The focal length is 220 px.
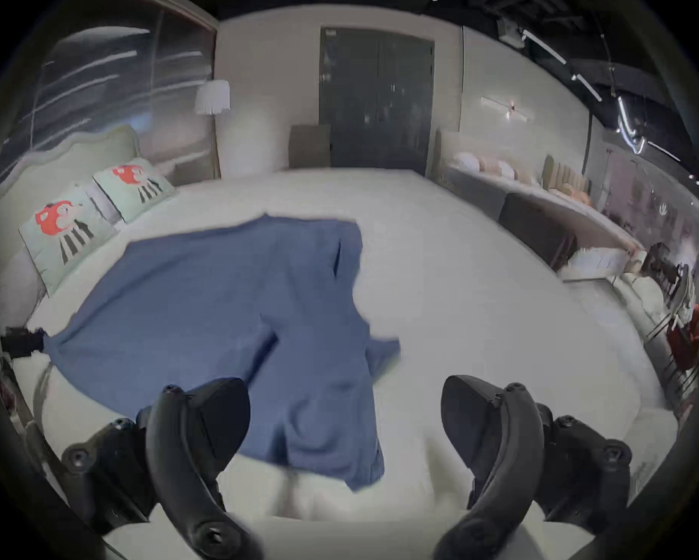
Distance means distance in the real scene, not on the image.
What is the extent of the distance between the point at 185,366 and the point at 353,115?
9.614ft

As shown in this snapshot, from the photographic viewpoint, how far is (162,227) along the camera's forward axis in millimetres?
515

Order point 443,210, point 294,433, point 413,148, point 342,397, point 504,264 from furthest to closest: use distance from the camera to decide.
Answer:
1. point 413,148
2. point 443,210
3. point 504,264
4. point 342,397
5. point 294,433

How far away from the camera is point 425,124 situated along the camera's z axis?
2267 mm

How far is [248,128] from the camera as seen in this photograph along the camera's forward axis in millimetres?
2060

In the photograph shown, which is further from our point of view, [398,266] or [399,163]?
[399,163]

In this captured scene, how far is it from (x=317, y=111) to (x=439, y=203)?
94.19 inches

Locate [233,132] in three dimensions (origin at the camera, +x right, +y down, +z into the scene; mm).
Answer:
(-1457, -1854, 2044)

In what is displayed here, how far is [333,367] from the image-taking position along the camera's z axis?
19.0 centimetres

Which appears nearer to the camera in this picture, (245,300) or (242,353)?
(242,353)

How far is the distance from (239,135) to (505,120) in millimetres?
3797

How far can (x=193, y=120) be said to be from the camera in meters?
1.538

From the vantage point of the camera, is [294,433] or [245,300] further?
[245,300]

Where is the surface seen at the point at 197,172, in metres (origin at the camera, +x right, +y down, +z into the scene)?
(-1.724, -1.216, 1.857)

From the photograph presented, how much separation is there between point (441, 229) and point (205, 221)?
0.642 m

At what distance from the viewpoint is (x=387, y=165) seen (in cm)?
262.1

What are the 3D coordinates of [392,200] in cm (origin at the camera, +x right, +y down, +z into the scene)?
(13.6, -25.2, 65.3)

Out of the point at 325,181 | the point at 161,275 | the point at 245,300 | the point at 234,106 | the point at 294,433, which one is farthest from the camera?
the point at 234,106

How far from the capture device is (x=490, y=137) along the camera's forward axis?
228.6cm

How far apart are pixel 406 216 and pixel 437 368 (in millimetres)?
428

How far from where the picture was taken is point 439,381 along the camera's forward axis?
0.612 feet

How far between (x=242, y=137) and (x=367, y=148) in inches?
63.22

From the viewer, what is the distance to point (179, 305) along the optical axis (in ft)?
0.819
